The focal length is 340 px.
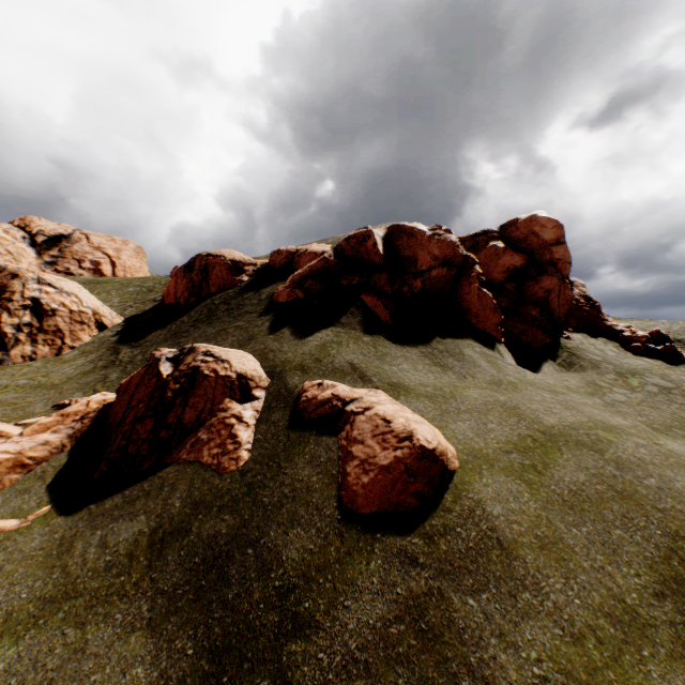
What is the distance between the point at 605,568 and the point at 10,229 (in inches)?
2533

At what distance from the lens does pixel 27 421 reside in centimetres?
1330

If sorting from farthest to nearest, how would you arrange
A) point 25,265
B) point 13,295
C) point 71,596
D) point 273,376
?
point 25,265, point 13,295, point 273,376, point 71,596

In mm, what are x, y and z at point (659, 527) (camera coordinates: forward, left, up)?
(7371, -6830, -3973)

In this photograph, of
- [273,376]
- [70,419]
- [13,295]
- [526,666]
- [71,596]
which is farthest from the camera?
[13,295]

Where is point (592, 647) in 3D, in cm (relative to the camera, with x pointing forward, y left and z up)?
(540, -394, -480)

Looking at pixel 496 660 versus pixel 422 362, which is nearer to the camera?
pixel 496 660

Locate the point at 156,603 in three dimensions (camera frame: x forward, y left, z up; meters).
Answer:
(6.72, 3.64, -5.11)

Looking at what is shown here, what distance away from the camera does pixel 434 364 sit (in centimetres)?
1317

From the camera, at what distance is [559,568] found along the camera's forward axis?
6.32 meters

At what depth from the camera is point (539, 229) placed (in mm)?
22875

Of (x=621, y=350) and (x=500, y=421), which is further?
(x=621, y=350)

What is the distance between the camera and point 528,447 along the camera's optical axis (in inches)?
358

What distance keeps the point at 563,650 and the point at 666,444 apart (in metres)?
9.23

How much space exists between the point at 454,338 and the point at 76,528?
1424 cm

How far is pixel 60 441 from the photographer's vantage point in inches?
449

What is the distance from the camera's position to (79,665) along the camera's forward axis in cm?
600

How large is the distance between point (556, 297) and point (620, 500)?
1804 centimetres

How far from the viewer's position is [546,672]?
5066mm

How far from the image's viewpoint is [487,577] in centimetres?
604

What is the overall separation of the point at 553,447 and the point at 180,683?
9.47 m

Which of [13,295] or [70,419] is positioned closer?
[70,419]

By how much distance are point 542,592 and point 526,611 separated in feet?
1.57
